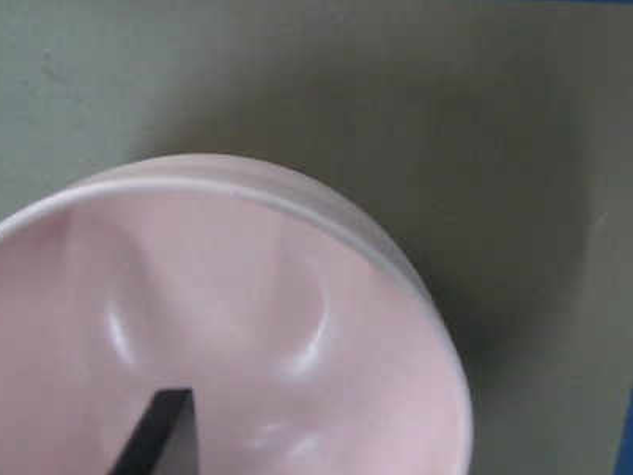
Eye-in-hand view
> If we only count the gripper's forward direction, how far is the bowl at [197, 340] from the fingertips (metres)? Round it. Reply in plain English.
Along where the gripper points, the separation between its tips and the bowl at [197, 340] is 0.05 metres.
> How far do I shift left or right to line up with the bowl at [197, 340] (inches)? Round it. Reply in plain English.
Taken left-right from the claw, the bowl at [197, 340] is located 2 inches to the left.
